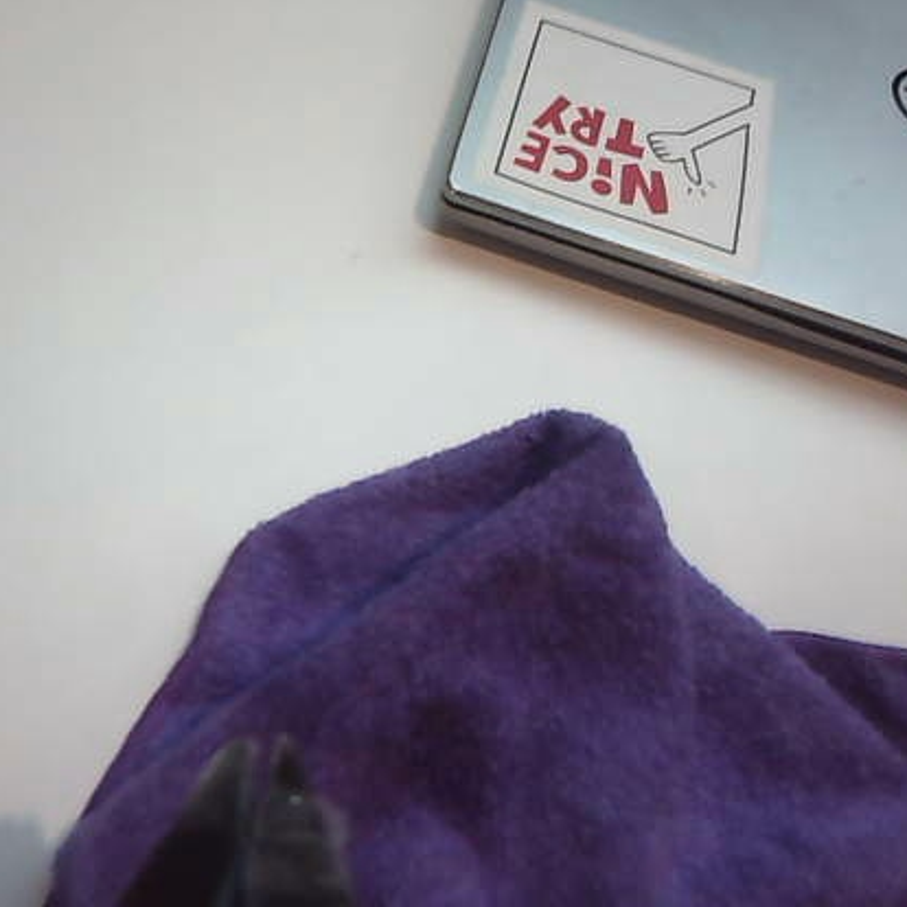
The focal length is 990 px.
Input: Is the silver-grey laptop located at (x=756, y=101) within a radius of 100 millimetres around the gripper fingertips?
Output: No.
